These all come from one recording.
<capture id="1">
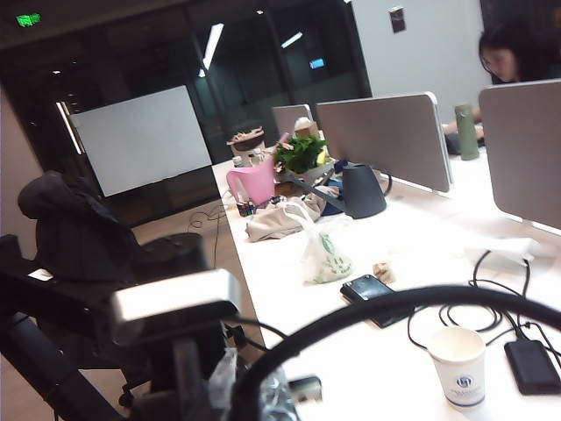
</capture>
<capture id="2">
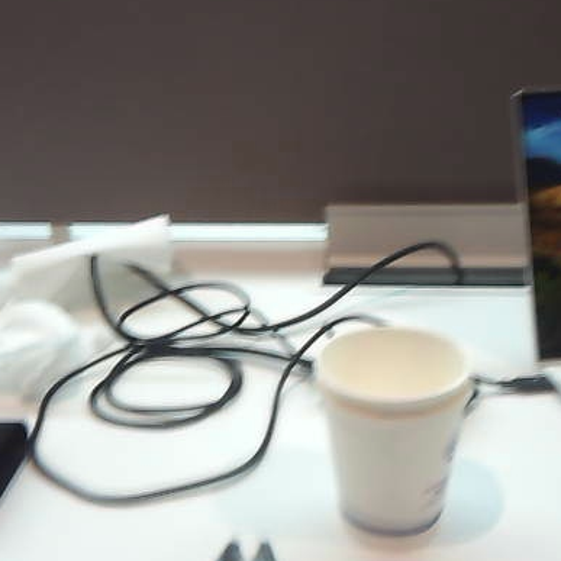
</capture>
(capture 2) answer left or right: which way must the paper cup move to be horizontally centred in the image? left
